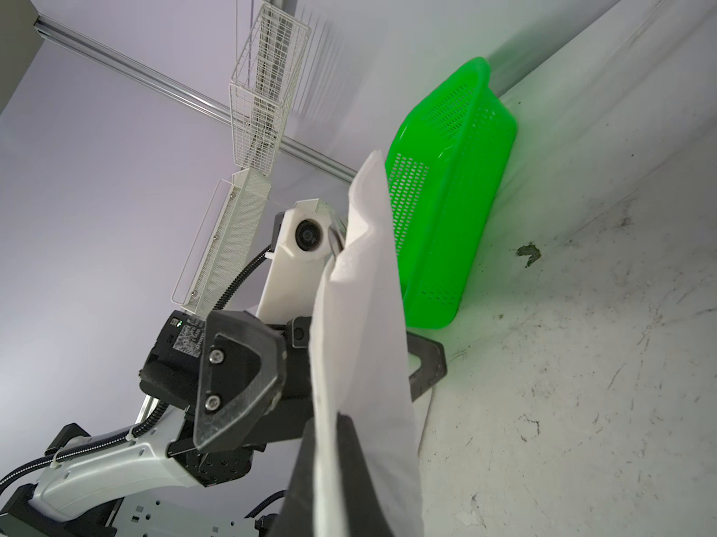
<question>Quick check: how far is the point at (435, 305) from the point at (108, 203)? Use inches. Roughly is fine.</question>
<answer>31</answer>
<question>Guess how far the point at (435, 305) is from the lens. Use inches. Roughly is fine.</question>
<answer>16</answer>
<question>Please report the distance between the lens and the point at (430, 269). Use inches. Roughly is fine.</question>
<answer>15</answer>
